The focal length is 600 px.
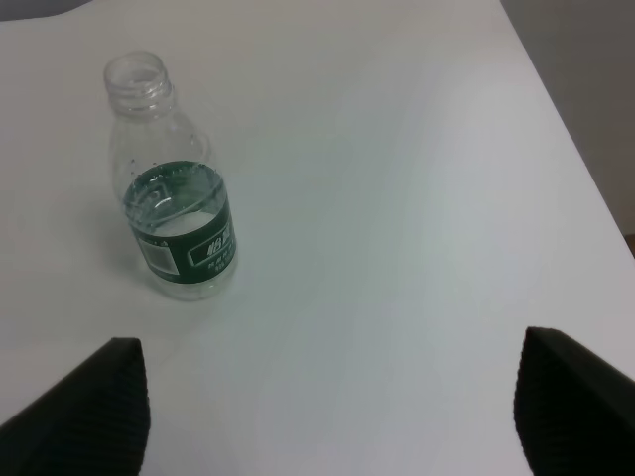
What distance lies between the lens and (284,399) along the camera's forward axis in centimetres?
34.8

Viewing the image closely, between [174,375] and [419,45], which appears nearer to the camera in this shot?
[174,375]

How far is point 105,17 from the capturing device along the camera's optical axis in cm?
58.6

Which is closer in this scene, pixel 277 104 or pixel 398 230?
pixel 398 230

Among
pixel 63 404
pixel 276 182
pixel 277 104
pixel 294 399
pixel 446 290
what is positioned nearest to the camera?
pixel 63 404

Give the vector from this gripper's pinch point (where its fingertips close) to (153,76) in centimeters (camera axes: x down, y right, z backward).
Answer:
(-10.9, -8.1, -16.5)

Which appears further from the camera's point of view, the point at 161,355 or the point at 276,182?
the point at 276,182

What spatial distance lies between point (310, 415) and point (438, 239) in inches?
6.03

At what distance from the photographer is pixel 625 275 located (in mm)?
396

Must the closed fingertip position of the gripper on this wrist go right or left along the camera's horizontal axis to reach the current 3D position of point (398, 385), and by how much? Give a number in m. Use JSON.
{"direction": "right", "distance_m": 0.044}

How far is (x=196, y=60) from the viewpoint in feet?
1.782

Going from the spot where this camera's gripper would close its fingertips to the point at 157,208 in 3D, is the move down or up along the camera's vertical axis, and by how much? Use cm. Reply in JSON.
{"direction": "up", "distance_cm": 4.8}

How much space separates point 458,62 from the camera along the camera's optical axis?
1.754 ft

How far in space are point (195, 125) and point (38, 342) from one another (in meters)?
0.210

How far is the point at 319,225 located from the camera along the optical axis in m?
0.426

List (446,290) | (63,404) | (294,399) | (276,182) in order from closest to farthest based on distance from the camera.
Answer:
(63,404) → (294,399) → (446,290) → (276,182)

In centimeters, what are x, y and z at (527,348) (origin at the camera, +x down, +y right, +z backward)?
(2.1, 4.1, -11.7)

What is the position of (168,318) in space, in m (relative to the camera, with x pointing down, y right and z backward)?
(0.049, -0.094, -0.382)

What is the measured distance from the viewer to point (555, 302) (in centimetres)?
38.5

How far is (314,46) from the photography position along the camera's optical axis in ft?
1.816

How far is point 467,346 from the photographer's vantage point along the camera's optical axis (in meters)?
0.367

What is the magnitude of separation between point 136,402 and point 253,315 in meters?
0.272

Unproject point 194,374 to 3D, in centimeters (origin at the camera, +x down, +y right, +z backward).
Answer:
(7.9, -7.2, -35.8)

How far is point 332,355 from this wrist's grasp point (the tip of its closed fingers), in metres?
0.248

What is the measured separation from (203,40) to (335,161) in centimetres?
19.9

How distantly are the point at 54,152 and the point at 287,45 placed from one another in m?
0.226

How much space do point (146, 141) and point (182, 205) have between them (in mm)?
42
